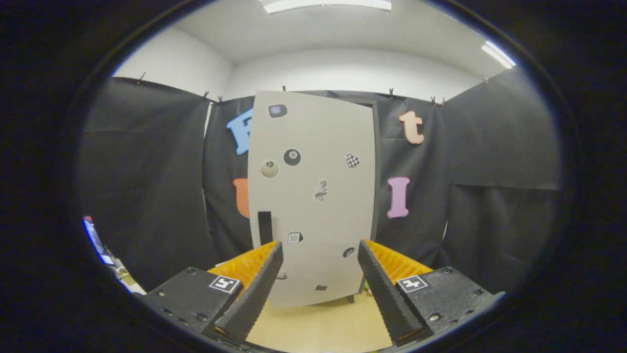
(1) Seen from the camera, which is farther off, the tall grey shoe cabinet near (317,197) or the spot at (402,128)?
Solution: spot at (402,128)
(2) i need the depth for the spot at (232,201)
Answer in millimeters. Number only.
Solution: 1022
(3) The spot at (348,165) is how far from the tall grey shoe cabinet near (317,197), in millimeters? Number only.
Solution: 127
